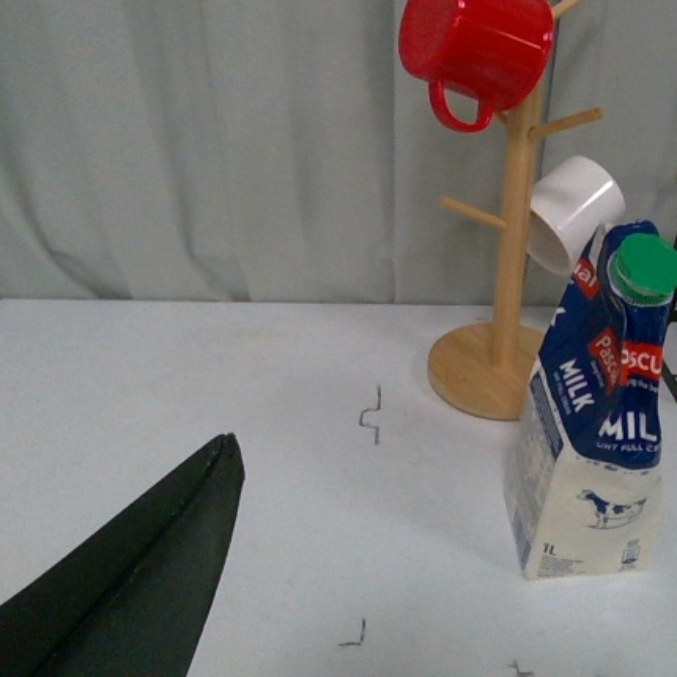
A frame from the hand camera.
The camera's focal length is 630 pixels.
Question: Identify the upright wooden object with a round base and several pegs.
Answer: It is a wooden mug tree.

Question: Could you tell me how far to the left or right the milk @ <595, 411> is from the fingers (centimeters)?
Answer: Taken left-right from the claw, the milk @ <595, 411> is located 7.4cm right.

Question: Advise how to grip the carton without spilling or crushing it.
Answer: Hold its sides gently and keep it upright

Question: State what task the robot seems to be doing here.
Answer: Possibly hanging or removing mugs

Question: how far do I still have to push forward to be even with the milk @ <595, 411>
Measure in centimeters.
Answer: The along-axis distance from the fingertips to the milk @ <595, 411> works out to 16.7cm.

